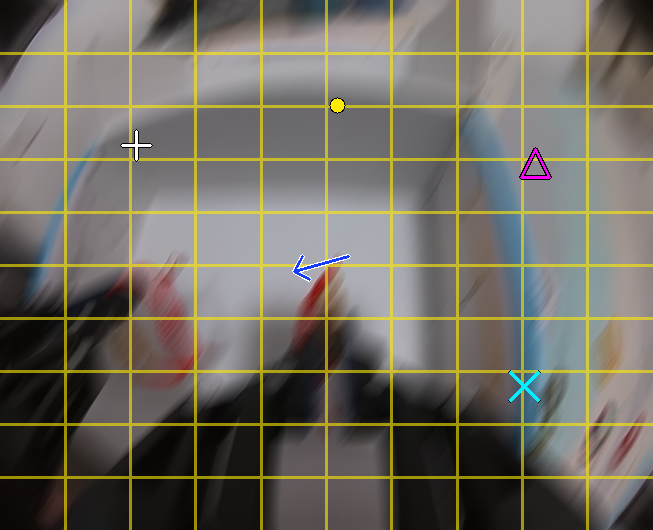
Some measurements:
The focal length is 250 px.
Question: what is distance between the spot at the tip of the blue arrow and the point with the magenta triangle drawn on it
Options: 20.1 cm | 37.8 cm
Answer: 37.8 cm

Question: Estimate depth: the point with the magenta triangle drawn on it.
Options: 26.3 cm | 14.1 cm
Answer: 26.3 cm

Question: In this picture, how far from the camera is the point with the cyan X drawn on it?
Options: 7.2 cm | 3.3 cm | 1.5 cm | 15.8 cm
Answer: 7.2 cm

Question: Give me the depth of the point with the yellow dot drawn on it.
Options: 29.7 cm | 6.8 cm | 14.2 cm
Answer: 14.2 cm

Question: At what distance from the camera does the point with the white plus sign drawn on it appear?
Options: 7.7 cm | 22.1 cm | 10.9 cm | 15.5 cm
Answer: 15.5 cm

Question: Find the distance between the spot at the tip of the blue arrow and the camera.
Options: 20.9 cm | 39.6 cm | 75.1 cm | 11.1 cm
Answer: 20.9 cm

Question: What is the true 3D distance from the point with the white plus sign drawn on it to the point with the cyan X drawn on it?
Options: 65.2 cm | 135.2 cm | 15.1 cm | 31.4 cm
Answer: 31.4 cm

